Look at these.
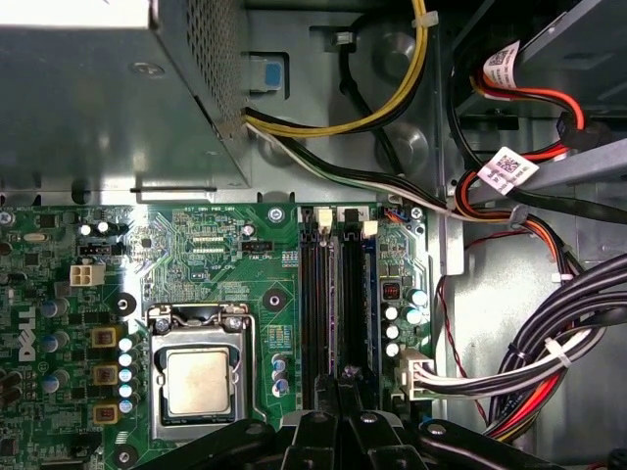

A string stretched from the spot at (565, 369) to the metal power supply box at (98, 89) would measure 17.8 centimeters.
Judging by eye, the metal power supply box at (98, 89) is 7.7 centimeters from the camera.
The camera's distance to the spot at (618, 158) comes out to 10.0 centimeters.
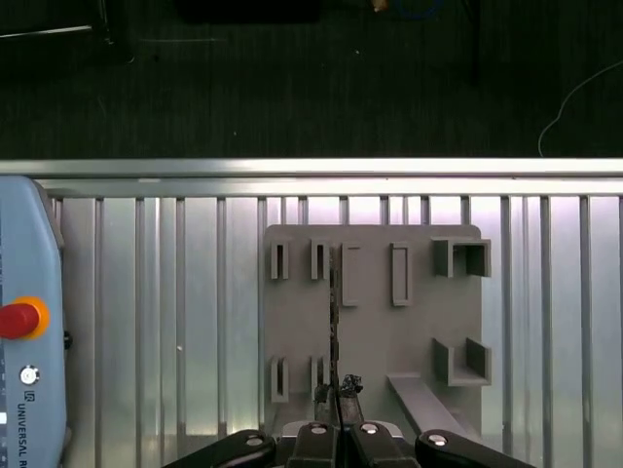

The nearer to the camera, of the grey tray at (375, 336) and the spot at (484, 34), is the grey tray at (375, 336).
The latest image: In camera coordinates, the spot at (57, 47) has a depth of 118.2 centimeters.
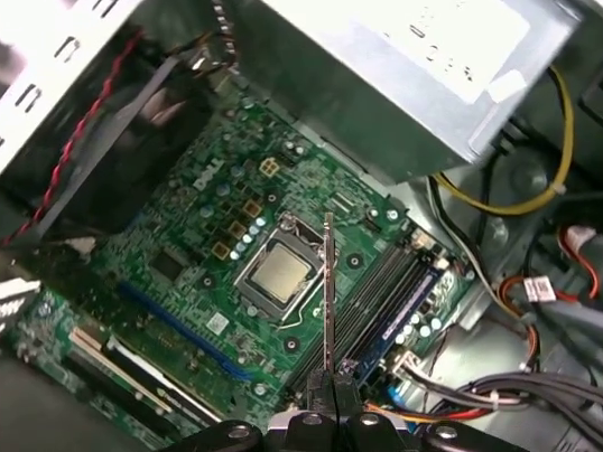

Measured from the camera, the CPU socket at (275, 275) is 31.4 centimeters away.
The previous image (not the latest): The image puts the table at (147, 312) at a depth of 37.2 centimeters.
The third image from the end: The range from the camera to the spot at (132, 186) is 19.3 centimeters.
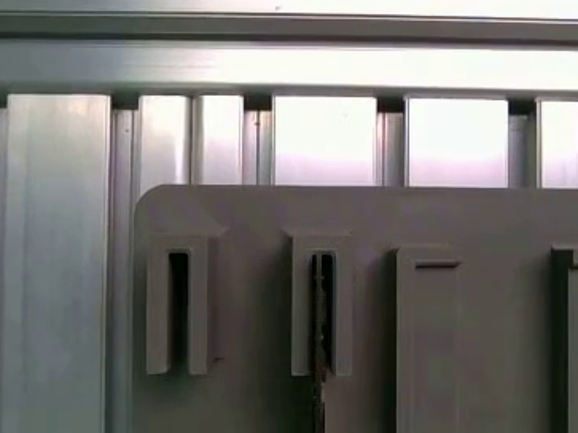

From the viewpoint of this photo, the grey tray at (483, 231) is 18.2 centimeters away.
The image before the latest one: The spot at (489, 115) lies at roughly 18.0 centimeters from the camera.
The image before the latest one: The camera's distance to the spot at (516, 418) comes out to 34.8 centimeters.
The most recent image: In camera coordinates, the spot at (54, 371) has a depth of 18.1 centimeters.
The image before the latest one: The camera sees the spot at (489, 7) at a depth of 17.9 centimeters.
